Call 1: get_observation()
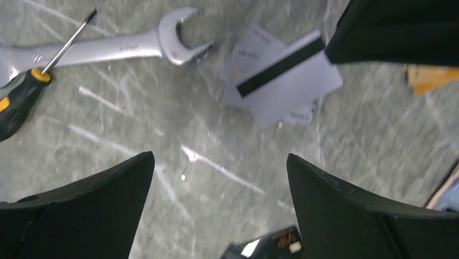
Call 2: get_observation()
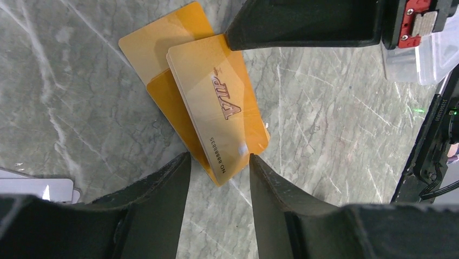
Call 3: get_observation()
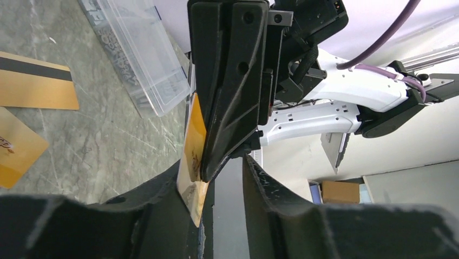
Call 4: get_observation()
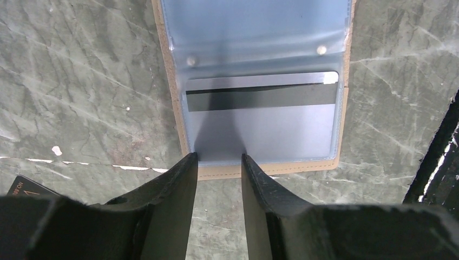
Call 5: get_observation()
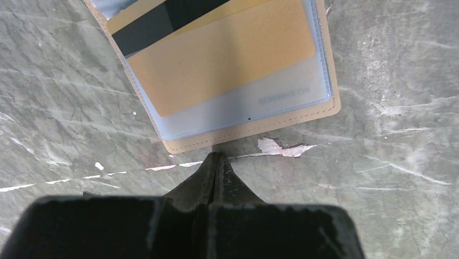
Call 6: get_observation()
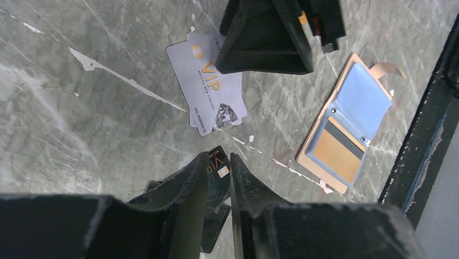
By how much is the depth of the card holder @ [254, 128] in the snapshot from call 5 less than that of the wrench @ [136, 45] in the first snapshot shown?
7.3 cm.
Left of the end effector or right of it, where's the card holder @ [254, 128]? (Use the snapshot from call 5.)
Right.
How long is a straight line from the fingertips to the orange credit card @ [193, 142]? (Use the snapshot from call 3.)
Approximately 2.1 cm.
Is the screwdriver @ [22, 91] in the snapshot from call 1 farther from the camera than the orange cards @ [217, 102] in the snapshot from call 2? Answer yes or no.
Yes.
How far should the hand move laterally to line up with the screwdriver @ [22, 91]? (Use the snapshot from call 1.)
Left by 18.1 cm.
